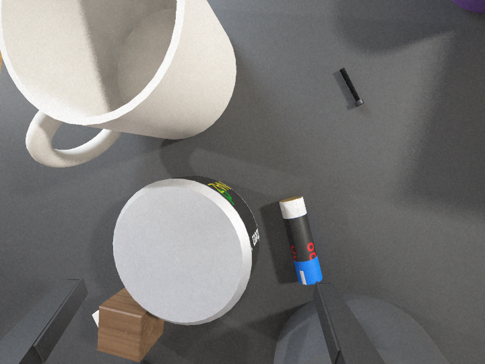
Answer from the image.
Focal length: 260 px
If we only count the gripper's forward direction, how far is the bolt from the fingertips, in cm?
Around 6.9 cm

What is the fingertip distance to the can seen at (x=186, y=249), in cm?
Around 2.6 cm

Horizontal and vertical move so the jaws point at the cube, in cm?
Left 5.1 cm and down 5.3 cm

